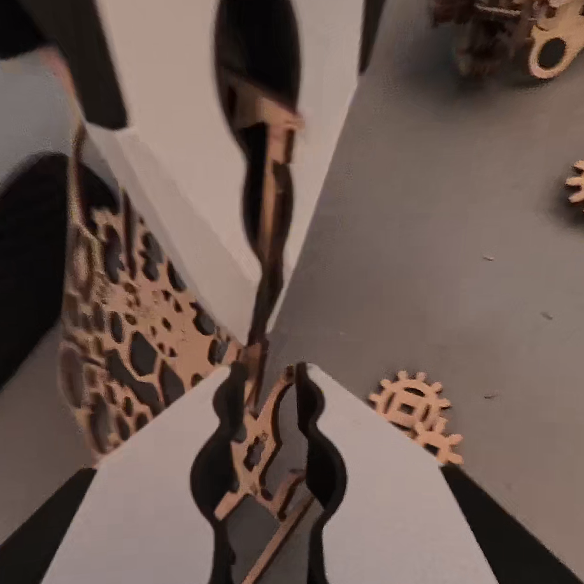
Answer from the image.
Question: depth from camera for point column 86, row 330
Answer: 0.238 m

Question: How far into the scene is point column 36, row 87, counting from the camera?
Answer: 0.454 m

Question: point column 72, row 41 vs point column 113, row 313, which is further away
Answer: Point column 113, row 313

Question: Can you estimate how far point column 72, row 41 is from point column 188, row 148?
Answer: 0.024 m

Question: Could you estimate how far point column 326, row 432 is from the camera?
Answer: 0.100 m

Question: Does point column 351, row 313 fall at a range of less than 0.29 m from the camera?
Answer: Yep

